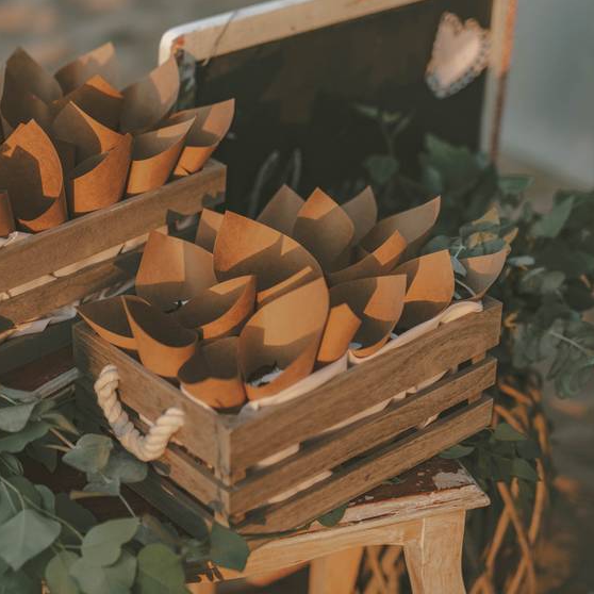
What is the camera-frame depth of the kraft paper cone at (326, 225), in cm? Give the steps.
Edges: (301, 206), (349, 261)
Real size across the view ≈ 6.6 cm
Size in pixels = √((349 − 301)² + (261 − 206)²) = 73 px
Focal length ≈ 1110 px
Distance = focal length × real size / size in pixels = 1110 × 6.6 / 73 = 100.4 cm
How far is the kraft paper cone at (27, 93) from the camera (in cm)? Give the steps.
Edges: (15, 50), (15, 128)
Real size across the view ≈ 8.1 cm
Size in pixels = 128 − 50 = 78 px
Distance = focal length × real size / size in pixels = 1110 × 8.1 / 78 = 115.3 cm
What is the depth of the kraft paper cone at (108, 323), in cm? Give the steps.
Edges: (116, 295), (129, 350)
Real size across the view ≈ 4.8 cm
Size in pixels = √((129 − 116)² + (350 − 295)²) = 57 px
Distance = focal length × real size / size in pixels = 1110 × 4.8 / 57 = 93.5 cm
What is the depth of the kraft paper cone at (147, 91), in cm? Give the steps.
Edges: (174, 57), (122, 130)
Real size across the view ≈ 9.2 cm
Size in pixels = √((174 − 122)² + (130 − 57)²) = 90 px
Distance = focal length × real size / size in pixels = 1110 × 9.2 / 90 = 113.5 cm
